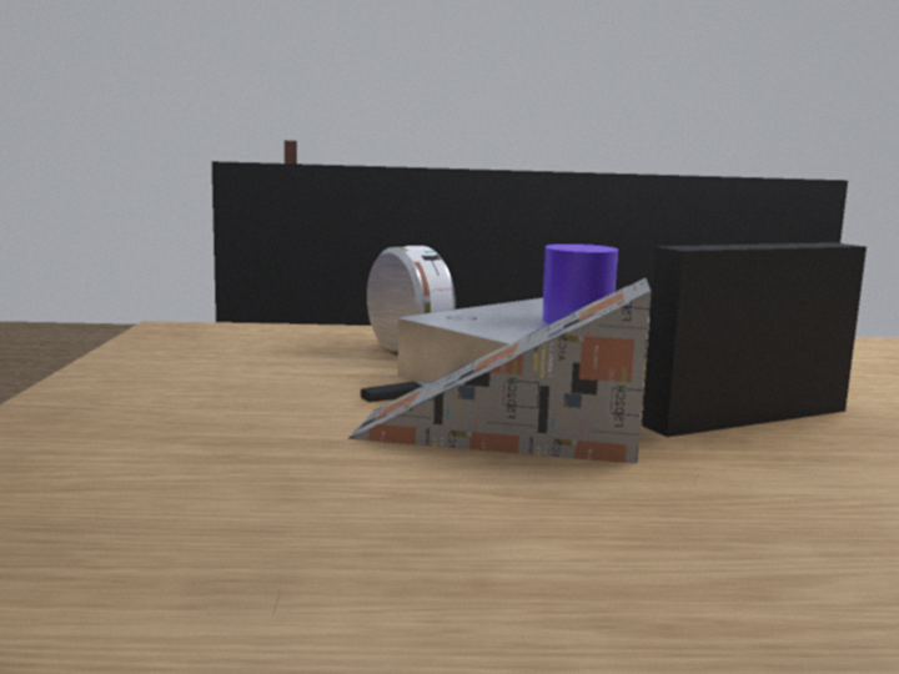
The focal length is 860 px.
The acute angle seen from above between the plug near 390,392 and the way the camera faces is 57 deg.
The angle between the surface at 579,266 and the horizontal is 90 deg.
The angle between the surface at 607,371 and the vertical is 0 deg.
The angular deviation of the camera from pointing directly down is 78 deg.
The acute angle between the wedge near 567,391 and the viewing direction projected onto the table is 80 deg.
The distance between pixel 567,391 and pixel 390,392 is 6 inches.
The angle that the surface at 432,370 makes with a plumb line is 0 deg.
